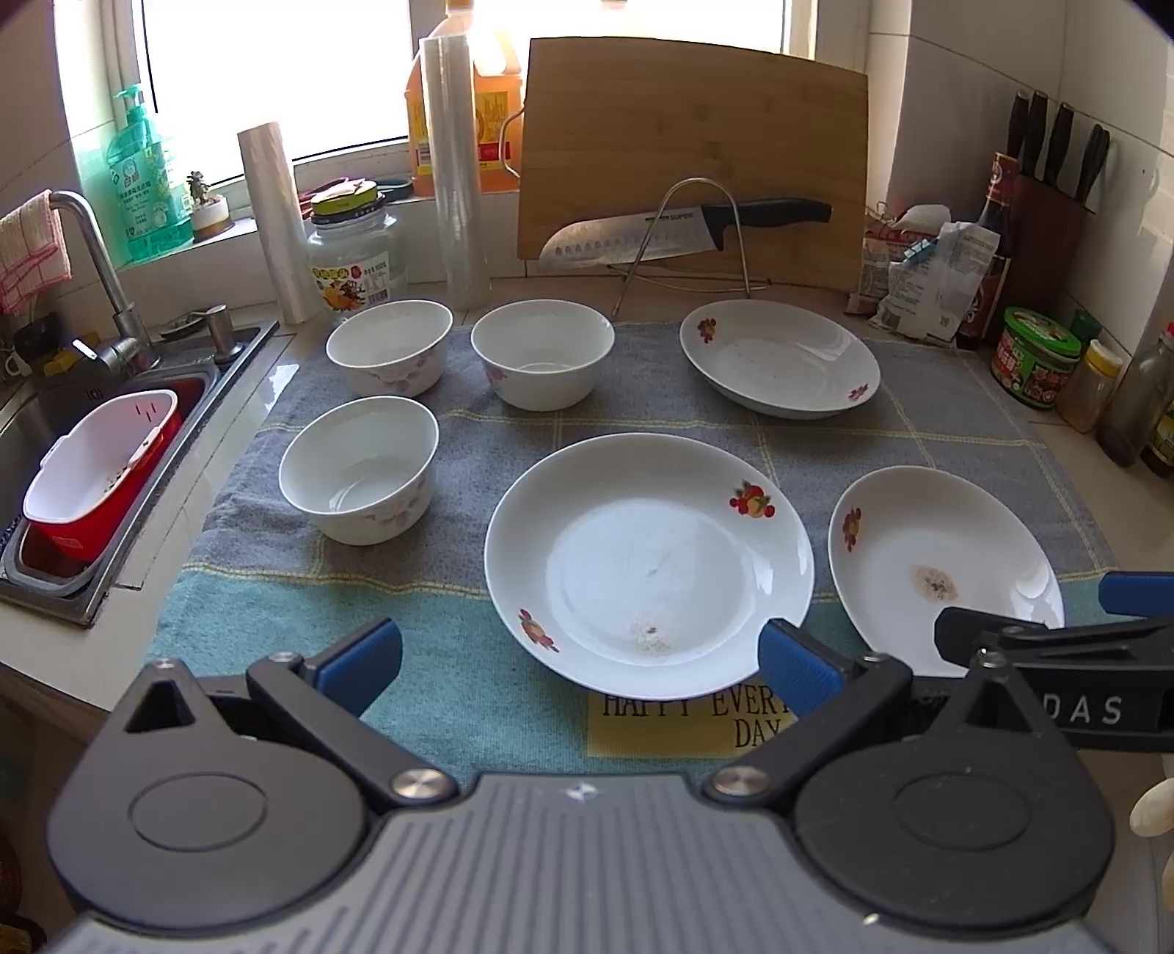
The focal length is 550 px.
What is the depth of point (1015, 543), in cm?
29.4
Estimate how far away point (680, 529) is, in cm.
33.8
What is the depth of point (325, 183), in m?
0.61
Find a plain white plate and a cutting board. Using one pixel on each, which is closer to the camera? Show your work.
Plain white plate: pixel (642, 561), depth: about 32.1 cm
Cutting board: pixel (625, 117), depth: about 44.8 cm
Compare the depths: 32.1 < 44.8
Closer: plain white plate
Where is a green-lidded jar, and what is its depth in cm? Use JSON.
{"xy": [1037, 352], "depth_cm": 41.3}
